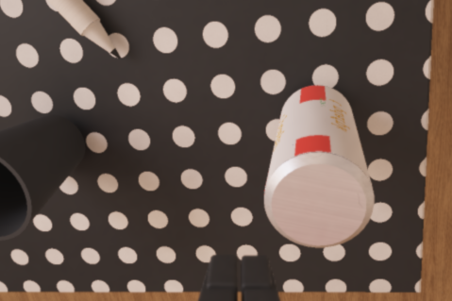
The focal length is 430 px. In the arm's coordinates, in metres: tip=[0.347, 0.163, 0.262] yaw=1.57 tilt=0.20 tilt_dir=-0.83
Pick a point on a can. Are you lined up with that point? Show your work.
Can: pixel (318, 171)
Where the gripper would land: (285, 89)
Error right in the image ≈ 0.023 m
Error up in the image ≈ -0.003 m
Image right, in the arm's axes = (cos(yaw), sin(yaw)) = (cos(1.57), sin(1.57)) = (0.001, 1.000)
Image up, in the arm's axes = (-sin(yaw), cos(yaw)) = (-1.000, 0.001)
Move = error right · image right + error up · image up = 0.023 · (0.001, 1.000) + (-0.003) · (-1.000, 0.001) = (0.003, 0.023) m
New position = tip + move = (0.347, 0.163) + (0.003, 0.023) = (0.350, 0.186) m
Distance to move = √(0.003² + 0.023²) = 0.023 m
Lined up (within 0.02 m)? 0.023 ≥ 0.02, so no
